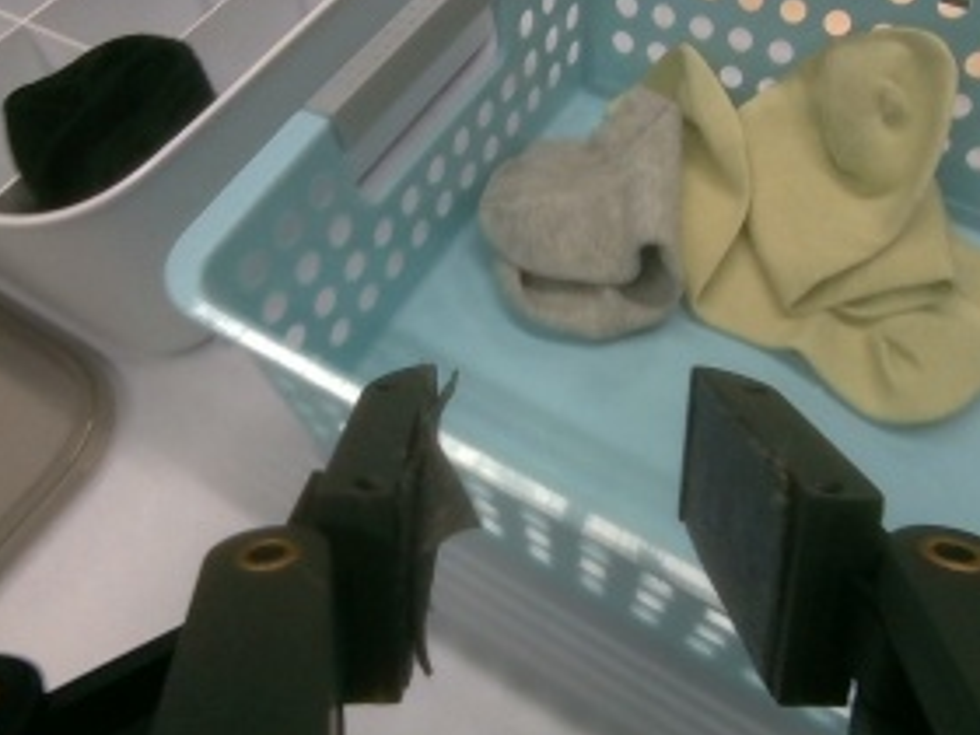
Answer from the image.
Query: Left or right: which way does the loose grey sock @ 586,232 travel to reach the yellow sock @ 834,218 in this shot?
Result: Right.
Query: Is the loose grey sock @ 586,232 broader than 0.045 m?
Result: Yes.
